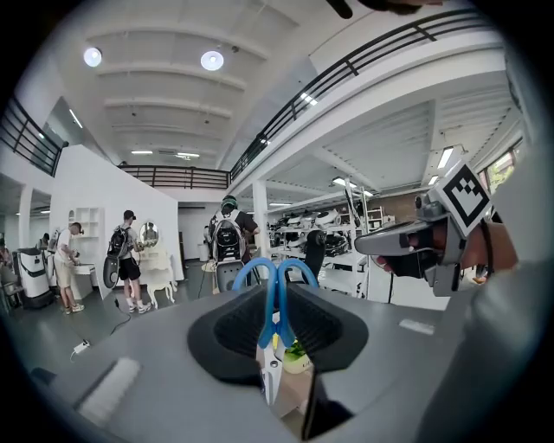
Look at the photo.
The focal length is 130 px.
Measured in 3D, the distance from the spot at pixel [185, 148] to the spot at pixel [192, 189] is 3.95 m.
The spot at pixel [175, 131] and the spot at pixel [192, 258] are 5.92 m apart.
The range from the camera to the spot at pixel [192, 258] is 4.80 m.
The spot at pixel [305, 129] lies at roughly 1.70 m from the camera.
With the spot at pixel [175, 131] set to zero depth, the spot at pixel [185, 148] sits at 1.44 m.
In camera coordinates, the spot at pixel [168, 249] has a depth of 2.51 m.
